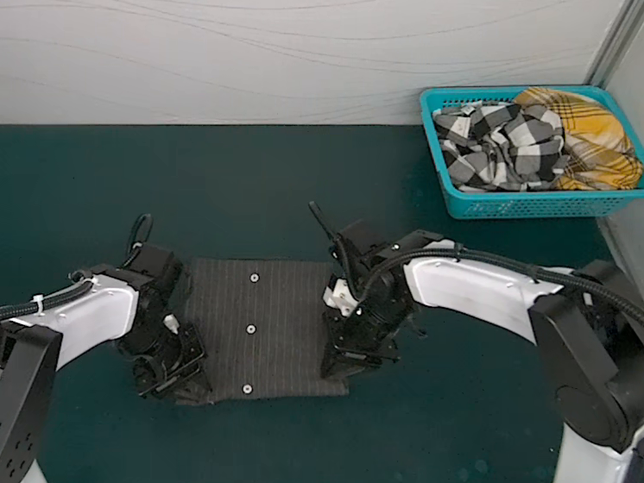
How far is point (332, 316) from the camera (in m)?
0.854
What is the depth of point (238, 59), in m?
1.155
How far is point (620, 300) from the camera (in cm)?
52.9
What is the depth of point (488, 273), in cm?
61.0
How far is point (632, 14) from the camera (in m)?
1.060
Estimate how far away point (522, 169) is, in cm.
106.0
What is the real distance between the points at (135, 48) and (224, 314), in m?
0.505
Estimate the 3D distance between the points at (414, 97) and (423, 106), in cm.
5.1
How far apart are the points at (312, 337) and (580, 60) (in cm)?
73.4
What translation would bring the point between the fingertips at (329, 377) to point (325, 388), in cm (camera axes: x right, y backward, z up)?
-1.0, 2.8, -0.7
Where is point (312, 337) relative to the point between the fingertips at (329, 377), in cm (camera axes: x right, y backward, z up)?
-2.2, -2.4, 5.1
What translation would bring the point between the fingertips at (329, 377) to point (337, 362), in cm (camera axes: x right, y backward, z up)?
0.0, 8.2, 4.4
